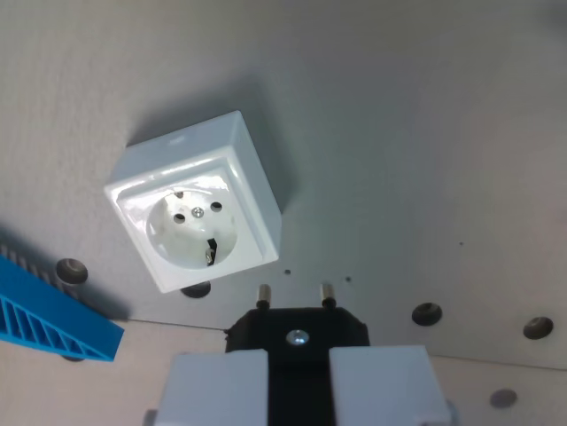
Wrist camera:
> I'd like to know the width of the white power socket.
About 2.8 inches, judging by the image.
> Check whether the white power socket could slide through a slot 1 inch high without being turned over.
No.
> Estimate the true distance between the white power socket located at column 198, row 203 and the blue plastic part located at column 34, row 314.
I get 4.3 inches.
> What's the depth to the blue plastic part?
Its depth is about 11.1 inches.
